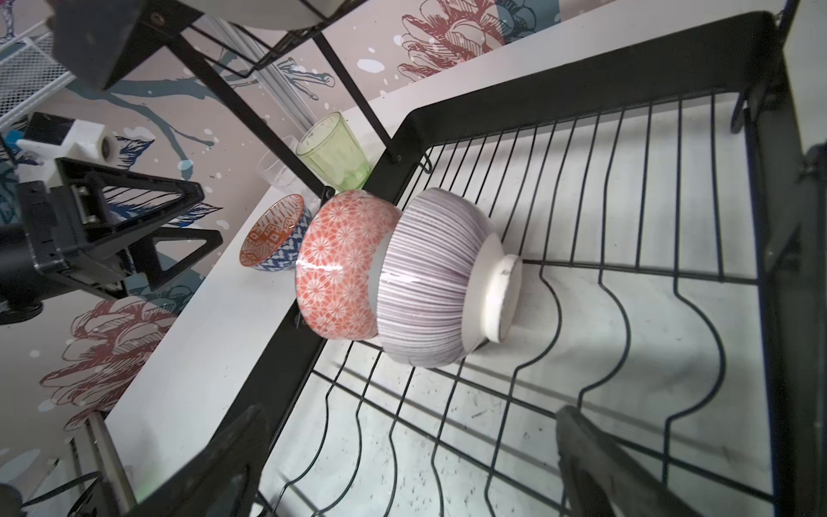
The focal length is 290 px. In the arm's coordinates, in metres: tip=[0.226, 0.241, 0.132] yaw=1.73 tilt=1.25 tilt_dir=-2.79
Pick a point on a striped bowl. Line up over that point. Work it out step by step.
Striped bowl: pixel (430, 277)
Going straight down, the gripper lands at: (512, 469)
Offset right in the picture ≈ 0.004 m
Offset up in the picture ≈ 0.063 m
Picture right, in the arm's axes = (cos(yaw), sin(yaw)) = (cos(1.73), sin(1.73)) = (-0.159, 0.987)
Picture up, in the arm's axes = (-sin(yaw), cos(yaw)) = (-0.987, -0.159)
Move = offset right × picture right + offset up × picture up = 0.004 × (-0.159, 0.987) + 0.063 × (-0.987, -0.159) = (-0.063, -0.006) m
New position = tip + move = (0.226, 0.241) + (-0.063, -0.006) = (0.163, 0.235) m
Distance to move = √((-0.063)² + (-0.006)²) = 0.063 m
Lined up before moving (within 0.02 m)? 0.063 ≥ 0.02, so no
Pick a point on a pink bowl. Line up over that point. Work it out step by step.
Pink bowl: pixel (345, 264)
Going straight down, the gripper lands at: (512, 469)
Offset right in the picture ≈ -0.053 m
Offset up in the picture ≈ 0.095 m
Picture right, in the arm's axes = (cos(yaw), sin(yaw)) = (cos(1.73), sin(1.73)) = (-0.159, 0.987)
Picture up, in the arm's axes = (-sin(yaw), cos(yaw)) = (-0.987, -0.159)
Move = offset right × picture right + offset up × picture up = -0.053 × (-0.159, 0.987) + 0.095 × (-0.987, -0.159) = (-0.085, -0.067) m
New position = tip + move = (0.226, 0.241) + (-0.085, -0.067) = (0.141, 0.174) m
Distance to move = √((-0.085)² + (-0.067)²) = 0.108 m
Lined up before moving (within 0.02 m)? 0.108 ≥ 0.02, so no
